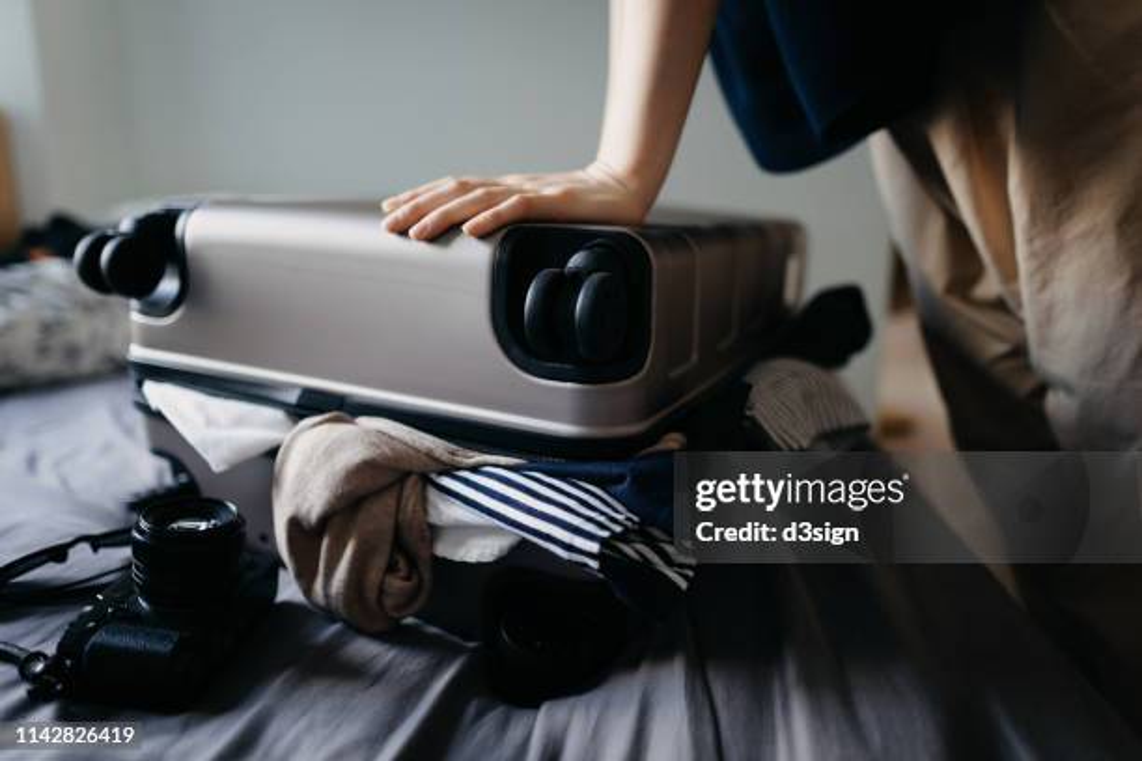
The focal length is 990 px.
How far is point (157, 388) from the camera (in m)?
0.706
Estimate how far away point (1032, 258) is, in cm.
72.2
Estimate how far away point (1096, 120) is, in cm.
66.4
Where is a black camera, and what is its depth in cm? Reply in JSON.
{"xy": [168, 608], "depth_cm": 53.0}
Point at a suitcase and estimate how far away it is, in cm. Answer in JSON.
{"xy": [445, 329], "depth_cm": 59.6}
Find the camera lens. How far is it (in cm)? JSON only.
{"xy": [187, 553], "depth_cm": 52.2}
